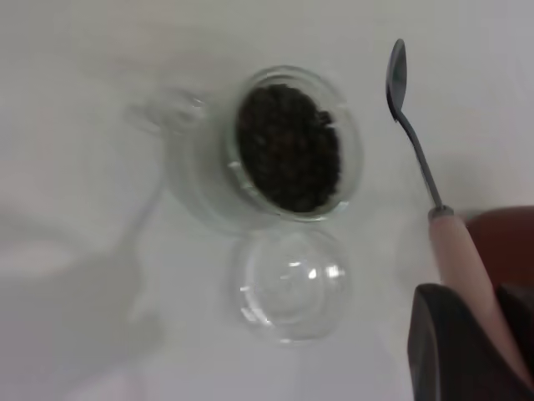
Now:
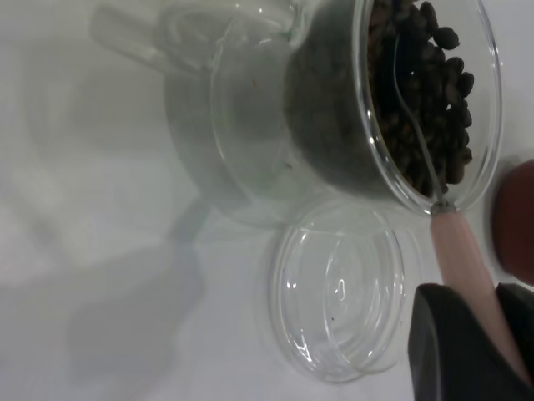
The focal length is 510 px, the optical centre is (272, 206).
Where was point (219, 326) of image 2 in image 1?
[192, 284]
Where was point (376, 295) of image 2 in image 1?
[325, 288]
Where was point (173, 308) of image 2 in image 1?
[161, 267]
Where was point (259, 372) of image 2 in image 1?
[220, 321]
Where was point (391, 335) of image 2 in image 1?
[339, 321]
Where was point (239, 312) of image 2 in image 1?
[207, 279]
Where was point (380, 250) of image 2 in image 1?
[331, 256]
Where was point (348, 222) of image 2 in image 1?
[300, 232]
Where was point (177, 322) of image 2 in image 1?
[163, 276]
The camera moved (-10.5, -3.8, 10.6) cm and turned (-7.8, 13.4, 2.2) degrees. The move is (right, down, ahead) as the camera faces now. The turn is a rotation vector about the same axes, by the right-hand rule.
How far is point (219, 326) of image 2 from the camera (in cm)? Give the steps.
Match in image 1: (192, 284)
Lens distortion: small
Corrected for the turn = (192, 284) rotated by (7.8, -13.4, -2.2) degrees = (66, 222)
Shift in x = 66 − 219 = -153 px
Pixels from centre = 66 − 272 = -206 px
Depth = (focal length × move right − pixels from centre × move ahead) / shift = (510 × (-10.5) − (-206) × 10.6) / (-153) = (-5355 − (-2183.6)) / (-153) = -3171.4 / (-153) = 20.7 cm
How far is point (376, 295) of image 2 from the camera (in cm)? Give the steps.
Match in image 1: (325, 288)
Lens distortion: small
Corrected for the turn = (325, 288) rotated by (7.8, -13.4, -2.2) degrees = (207, 218)
Shift in x = 207 − 376 = -169 px
Pixels from centre = 207 − 272 = -65 px
Depth = (focal length × move right − pixels from centre × move ahead) / shift = (510 × (-10.5) − (-65) × 10.6) / (-169) = (-5355 − (-689)) / (-169) = -4666 / (-169) = 27.6 cm
